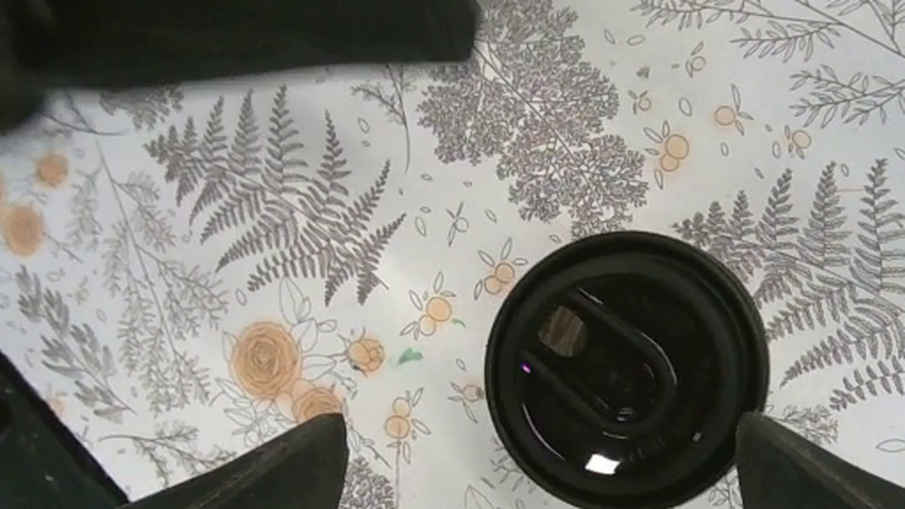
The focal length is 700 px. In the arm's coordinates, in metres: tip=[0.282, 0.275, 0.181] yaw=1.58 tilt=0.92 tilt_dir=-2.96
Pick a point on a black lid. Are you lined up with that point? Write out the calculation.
Black lid: pixel (628, 350)
Spot straight below the gripper: (587, 412)
Gap right in the image ≈ 0.012 m
Gap up in the image ≈ 0.019 m
Image right, in the arm's axes = (cos(yaw), sin(yaw)) = (cos(1.58), sin(1.58)) = (-0.009, 1.000)
Image up, in the arm's axes = (-sin(yaw), cos(yaw)) = (-1.000, -0.009)
Move = gap right * image right + gap up * image up = 0.012 * (-0.009, 1.000) + 0.019 * (-1.000, -0.009) = (-0.019, 0.012) m
New position = tip + move = (0.282, 0.275) + (-0.019, 0.012) = (0.263, 0.287) m
Length of the move = sqrt((-0.019)^2 + 0.012^2) = 0.022 m
Lined up (within 0.02 m)? 0.022 >= 0.02, so no
